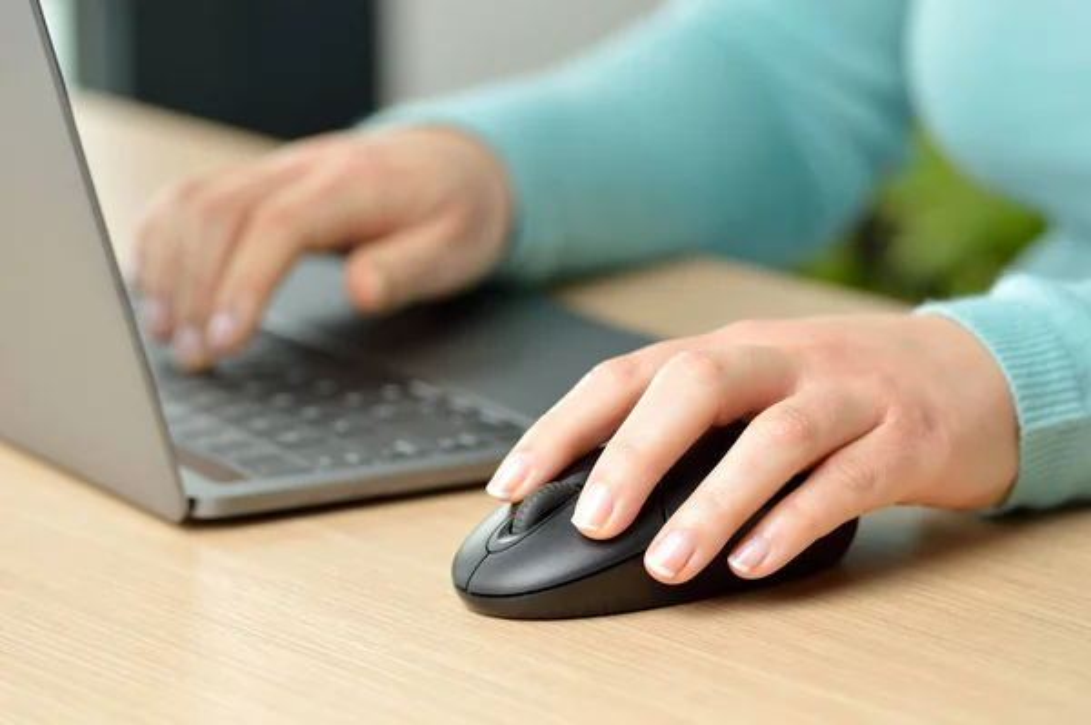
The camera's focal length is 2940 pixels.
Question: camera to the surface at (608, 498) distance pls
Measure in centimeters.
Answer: 70.0 centimeters

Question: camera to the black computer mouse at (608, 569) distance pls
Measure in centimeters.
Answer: 70.3 centimeters

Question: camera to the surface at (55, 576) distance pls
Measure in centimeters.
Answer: 73.6 centimeters

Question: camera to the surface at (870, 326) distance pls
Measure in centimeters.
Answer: 76.4 centimeters

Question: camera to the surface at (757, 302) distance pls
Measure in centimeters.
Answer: 100.6 centimeters

